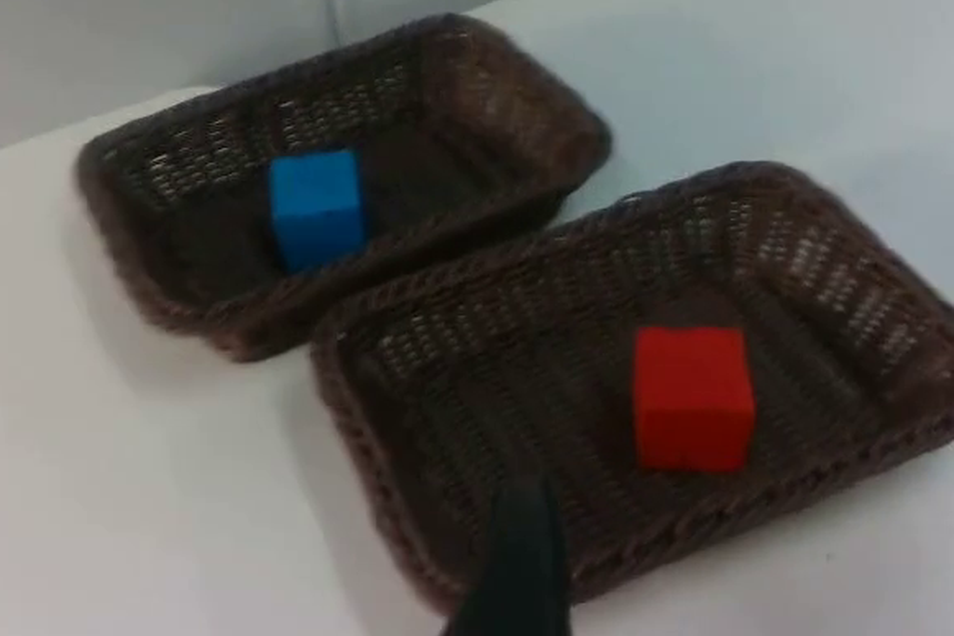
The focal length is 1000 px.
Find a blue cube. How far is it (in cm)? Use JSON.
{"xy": [316, 202], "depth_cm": 56.6}
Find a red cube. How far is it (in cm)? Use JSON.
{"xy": [692, 398], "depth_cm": 45.9}
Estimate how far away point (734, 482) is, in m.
0.484
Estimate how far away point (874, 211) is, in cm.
62.9
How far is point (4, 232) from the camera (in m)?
0.671
